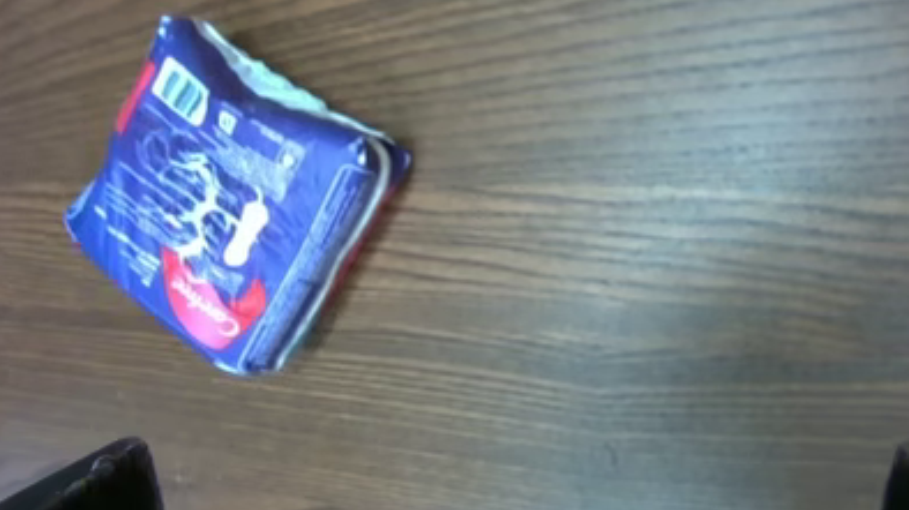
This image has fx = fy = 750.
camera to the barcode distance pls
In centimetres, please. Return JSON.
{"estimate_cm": 34.1}
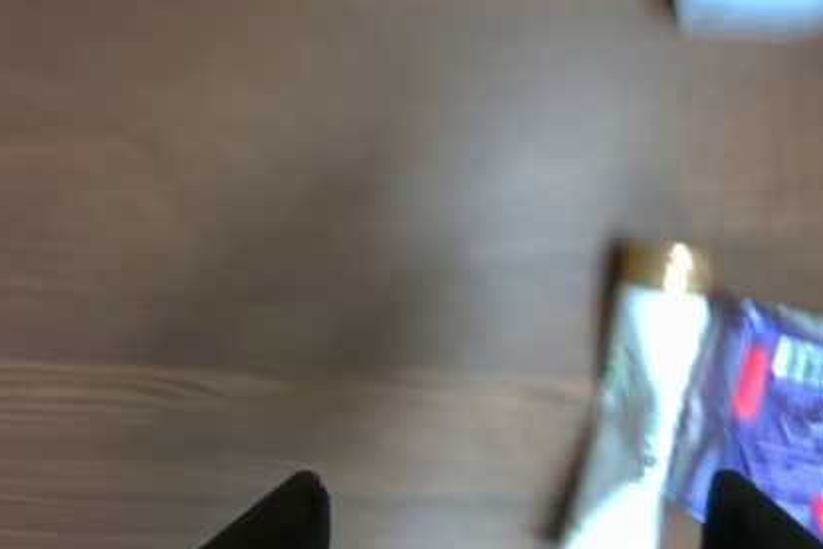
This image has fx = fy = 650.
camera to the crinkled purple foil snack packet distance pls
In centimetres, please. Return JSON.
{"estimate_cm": 33.6}
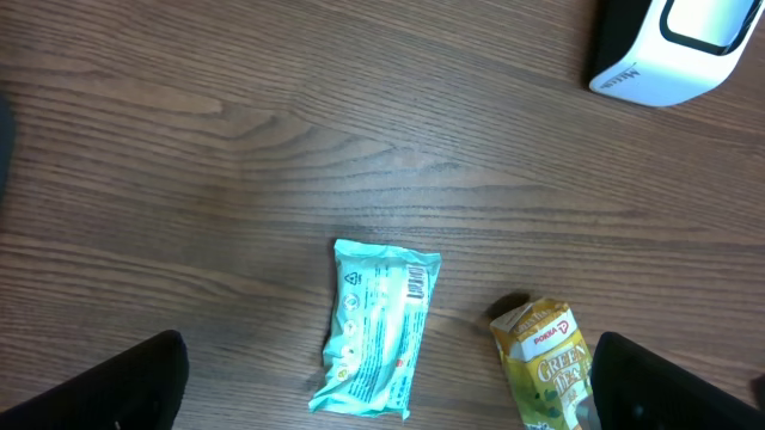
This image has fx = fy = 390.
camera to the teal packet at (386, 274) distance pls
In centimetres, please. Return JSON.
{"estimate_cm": 28.7}
